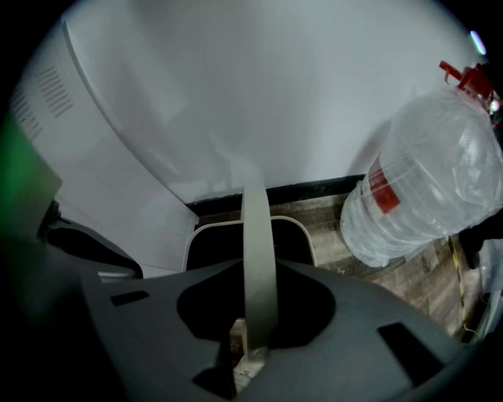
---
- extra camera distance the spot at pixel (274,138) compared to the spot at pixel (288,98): 7.2 cm
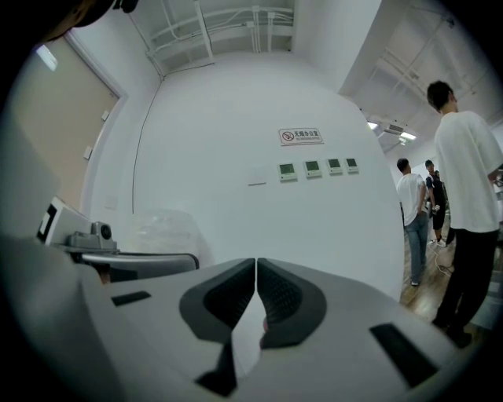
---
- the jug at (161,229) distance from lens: 30.3 cm
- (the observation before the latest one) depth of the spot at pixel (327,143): 25.3 cm
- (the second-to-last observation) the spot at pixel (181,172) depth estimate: 30.3 cm
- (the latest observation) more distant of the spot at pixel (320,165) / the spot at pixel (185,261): the spot at pixel (320,165)
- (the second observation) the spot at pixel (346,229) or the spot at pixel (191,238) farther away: the spot at pixel (346,229)
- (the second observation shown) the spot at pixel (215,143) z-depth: 60.7 cm
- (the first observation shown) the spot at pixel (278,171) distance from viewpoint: 33.0 cm
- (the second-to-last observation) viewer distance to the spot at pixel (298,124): 21.7 cm
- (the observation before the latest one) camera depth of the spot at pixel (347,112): 18.1 cm
